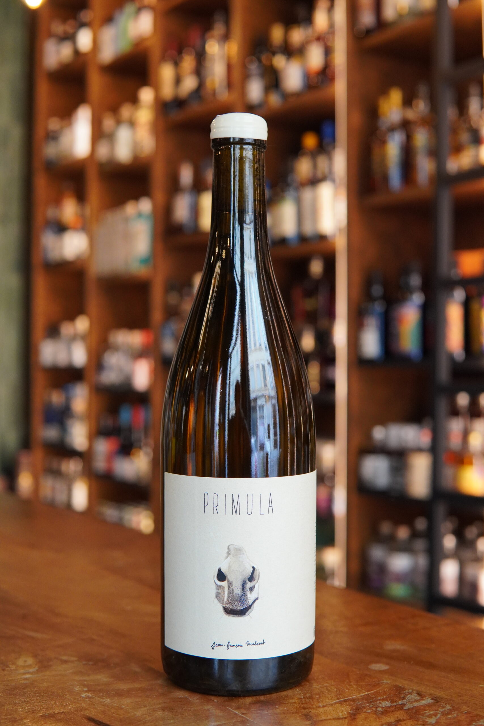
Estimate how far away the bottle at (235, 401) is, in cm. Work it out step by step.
Edge pixels: (239, 111), (235, 694)
Actual span ≈ 31.3 cm
Span in pixels = √((239 - 235)² + (694 - 111)²) = 583 px
Focal length ≈ 910 px
Depth = focal length · actual span / span in pixels = 910 · 31.3 / 583 = 48.9 cm
